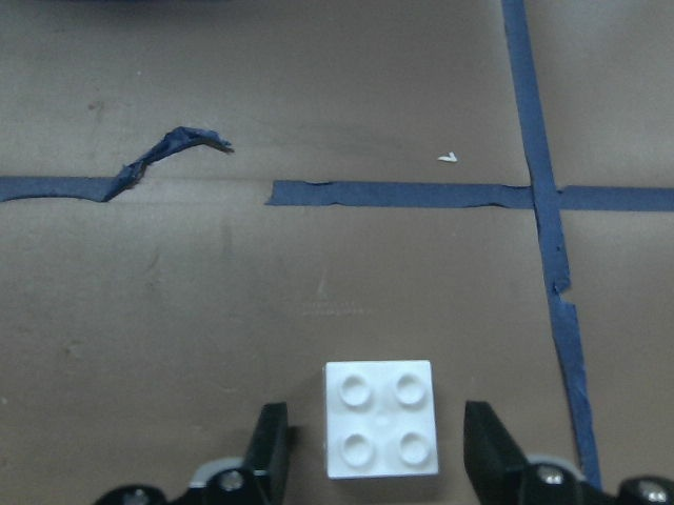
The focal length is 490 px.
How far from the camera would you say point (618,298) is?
About 179 mm from the camera.
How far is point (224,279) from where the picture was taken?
About 171 mm.
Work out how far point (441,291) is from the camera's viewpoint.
Roughly 175 mm from the viewpoint.
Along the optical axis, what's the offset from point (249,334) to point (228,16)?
39 mm, approximately.
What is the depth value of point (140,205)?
I'd estimate 177 mm.
